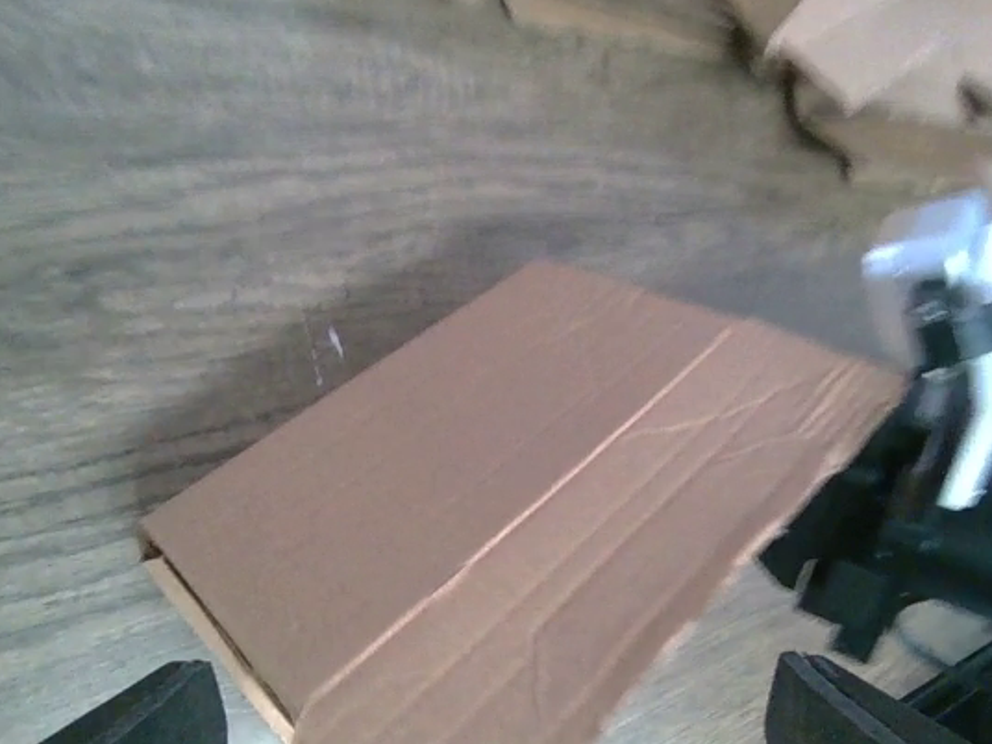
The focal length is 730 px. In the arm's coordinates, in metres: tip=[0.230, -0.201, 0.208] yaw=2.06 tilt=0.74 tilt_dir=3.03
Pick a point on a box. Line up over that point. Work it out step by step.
Box: pixel (437, 576)
Spot straight below the gripper: (333, 635)
Offset right in the picture ≈ 0.025 m
Offset up in the picture ≈ 0.013 m
Picture right, in the arm's axes = (cos(yaw), sin(yaw)) = (cos(2.06), sin(2.06)) = (-0.470, 0.883)
Picture up, in the arm's axes = (-sin(yaw), cos(yaw)) = (-0.883, -0.470)
Move = offset right × picture right + offset up × picture up = 0.025 × (-0.470, 0.883) + 0.013 × (-0.883, -0.470) = (-0.023, 0.016) m
New position = tip + move = (0.230, -0.201) + (-0.023, 0.016) = (0.207, -0.185) m
Length of the move = √((-0.023)² + 0.016²) = 0.028 m
Lined up to begin with (within 0.02 m)? 0.028 ≥ 0.02, so no
